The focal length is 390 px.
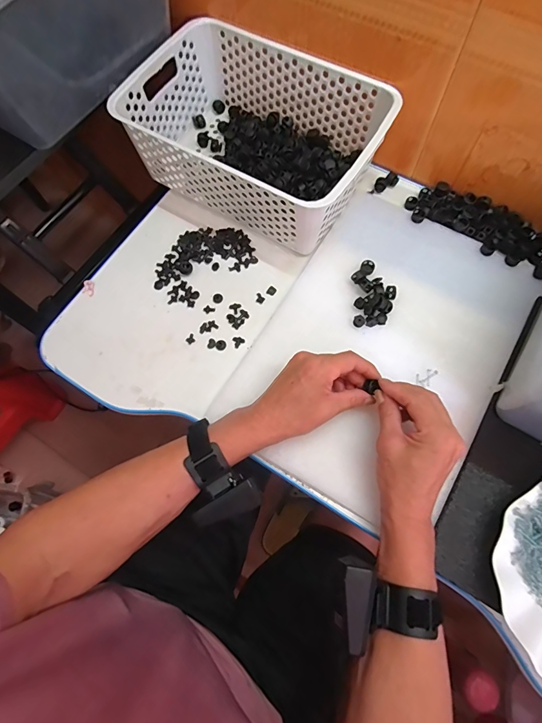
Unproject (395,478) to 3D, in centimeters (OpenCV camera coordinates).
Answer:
(11.4, 10.7, 36.0)

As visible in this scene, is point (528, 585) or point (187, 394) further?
point (187, 394)

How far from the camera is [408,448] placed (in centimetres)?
35.8

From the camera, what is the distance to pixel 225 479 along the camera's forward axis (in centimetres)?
39.3

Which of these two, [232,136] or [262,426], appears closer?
[262,426]

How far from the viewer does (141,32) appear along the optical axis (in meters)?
0.487

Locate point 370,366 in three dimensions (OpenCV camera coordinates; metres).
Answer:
(0.104, 0.005, 0.411)

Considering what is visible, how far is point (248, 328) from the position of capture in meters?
0.491

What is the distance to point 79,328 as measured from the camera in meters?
0.504

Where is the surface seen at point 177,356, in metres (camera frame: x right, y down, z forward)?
(-0.115, -0.006, 0.483)

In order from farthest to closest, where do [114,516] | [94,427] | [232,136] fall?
[94,427] > [232,136] > [114,516]

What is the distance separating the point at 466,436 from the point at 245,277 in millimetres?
325

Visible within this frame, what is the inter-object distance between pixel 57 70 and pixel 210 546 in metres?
0.602

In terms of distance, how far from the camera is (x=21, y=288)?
1367mm

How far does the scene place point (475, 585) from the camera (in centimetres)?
37.2

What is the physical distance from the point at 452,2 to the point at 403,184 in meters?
0.206

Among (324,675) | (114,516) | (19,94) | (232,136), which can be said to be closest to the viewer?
(114,516)

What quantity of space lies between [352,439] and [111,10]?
546 millimetres

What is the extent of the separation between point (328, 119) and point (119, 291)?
1.210 feet

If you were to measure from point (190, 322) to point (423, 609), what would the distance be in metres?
0.382

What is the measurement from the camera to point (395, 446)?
0.363 m

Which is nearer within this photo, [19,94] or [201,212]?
[19,94]

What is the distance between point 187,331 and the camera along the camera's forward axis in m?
0.491
